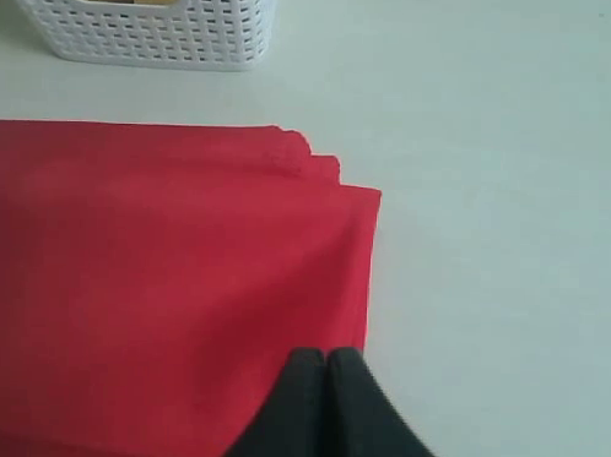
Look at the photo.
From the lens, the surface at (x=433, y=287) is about 28.9cm away.
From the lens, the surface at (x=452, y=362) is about 27.3cm away.
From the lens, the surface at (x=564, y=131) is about 32.4cm away.
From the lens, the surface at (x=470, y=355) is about 27.4cm away.
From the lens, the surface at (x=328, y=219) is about 29.1cm away.
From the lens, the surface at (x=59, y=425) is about 26.3cm away.
